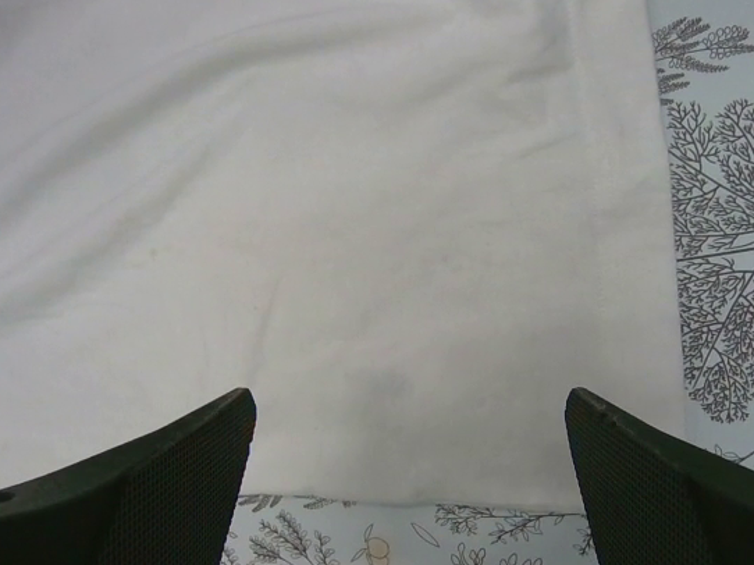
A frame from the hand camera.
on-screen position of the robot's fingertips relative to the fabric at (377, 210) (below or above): below
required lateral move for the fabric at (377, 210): left
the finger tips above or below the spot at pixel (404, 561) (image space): above
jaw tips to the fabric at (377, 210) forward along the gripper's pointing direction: 9 centimetres
